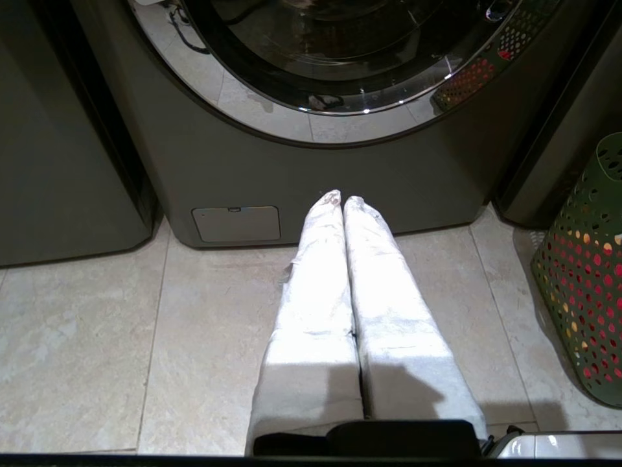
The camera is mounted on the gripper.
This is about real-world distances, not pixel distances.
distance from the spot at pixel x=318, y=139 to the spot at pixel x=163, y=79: 9.2 inches
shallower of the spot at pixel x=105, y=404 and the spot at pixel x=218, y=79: The spot at pixel x=218, y=79
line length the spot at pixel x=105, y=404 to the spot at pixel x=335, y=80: 25.6 inches
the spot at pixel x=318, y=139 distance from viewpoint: 25.3 inches
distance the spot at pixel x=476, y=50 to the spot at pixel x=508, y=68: 2.7 inches
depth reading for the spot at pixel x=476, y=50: 22.3 inches
